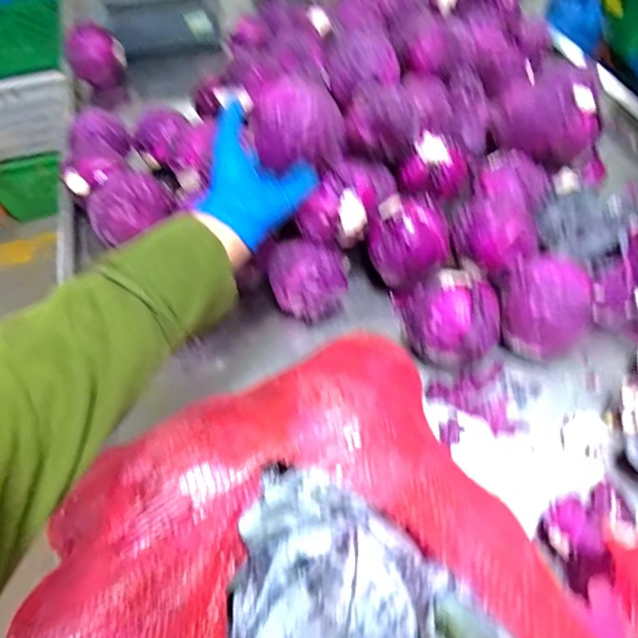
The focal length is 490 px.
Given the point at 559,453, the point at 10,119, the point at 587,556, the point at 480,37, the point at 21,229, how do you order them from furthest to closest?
1. the point at 21,229
2. the point at 10,119
3. the point at 480,37
4. the point at 559,453
5. the point at 587,556

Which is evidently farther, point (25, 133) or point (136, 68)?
point (25, 133)

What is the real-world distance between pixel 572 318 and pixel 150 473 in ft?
1.775

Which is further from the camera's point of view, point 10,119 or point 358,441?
point 10,119

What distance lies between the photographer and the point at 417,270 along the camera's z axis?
73.9cm

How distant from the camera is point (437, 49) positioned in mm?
871

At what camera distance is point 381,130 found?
2.470 ft

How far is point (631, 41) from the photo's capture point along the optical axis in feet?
7.072

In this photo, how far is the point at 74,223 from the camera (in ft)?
2.930

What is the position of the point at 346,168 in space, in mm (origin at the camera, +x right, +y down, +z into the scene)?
(36, -198, 645)

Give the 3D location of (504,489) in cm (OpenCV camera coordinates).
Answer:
(23.4, 21.6, 62.2)

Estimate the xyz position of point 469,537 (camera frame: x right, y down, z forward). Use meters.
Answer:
(0.121, 0.175, 0.393)

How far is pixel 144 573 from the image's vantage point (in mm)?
361

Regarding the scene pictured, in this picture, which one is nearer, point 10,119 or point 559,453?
point 559,453

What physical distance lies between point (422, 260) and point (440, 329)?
13.4 centimetres

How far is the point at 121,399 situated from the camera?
35.1cm

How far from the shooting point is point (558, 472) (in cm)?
61.7

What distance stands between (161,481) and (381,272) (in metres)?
0.452

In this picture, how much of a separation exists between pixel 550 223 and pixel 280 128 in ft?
1.401

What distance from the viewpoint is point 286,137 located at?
0.582 metres

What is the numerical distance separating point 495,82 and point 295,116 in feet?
1.747

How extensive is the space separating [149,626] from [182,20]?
4.169 feet

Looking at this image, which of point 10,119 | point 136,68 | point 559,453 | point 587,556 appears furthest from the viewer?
point 10,119
